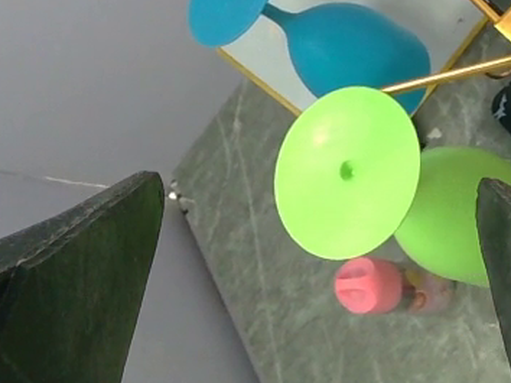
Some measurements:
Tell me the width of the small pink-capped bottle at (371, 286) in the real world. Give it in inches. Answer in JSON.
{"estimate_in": 1.3}
